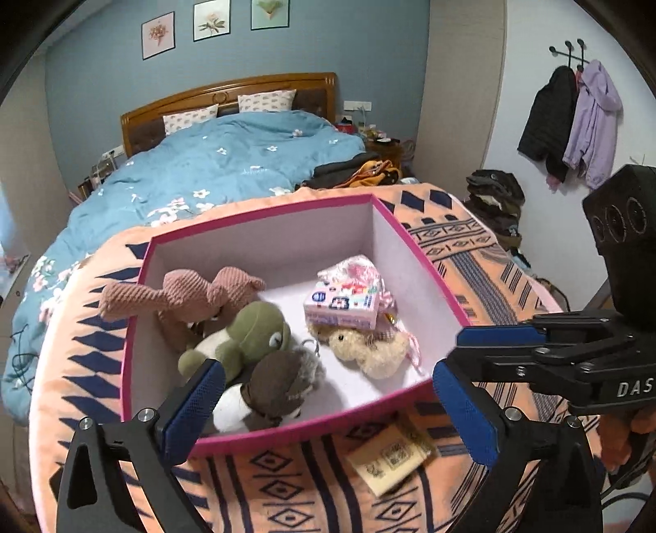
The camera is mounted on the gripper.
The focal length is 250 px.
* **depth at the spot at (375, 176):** 71 cm
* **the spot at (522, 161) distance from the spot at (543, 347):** 169 cm
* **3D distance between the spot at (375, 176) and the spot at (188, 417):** 77 cm
